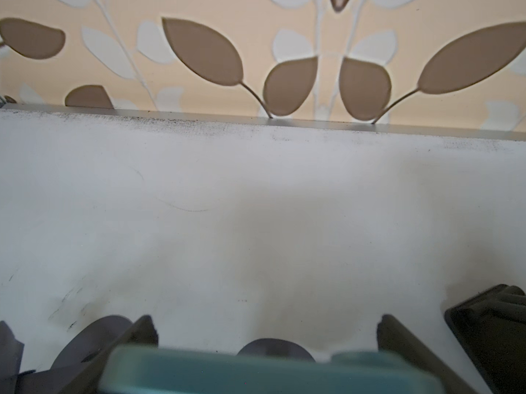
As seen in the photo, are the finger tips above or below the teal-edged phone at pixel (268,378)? Above.
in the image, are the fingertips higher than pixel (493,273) No.
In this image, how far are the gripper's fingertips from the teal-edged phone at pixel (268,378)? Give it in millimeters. 53 millimeters.
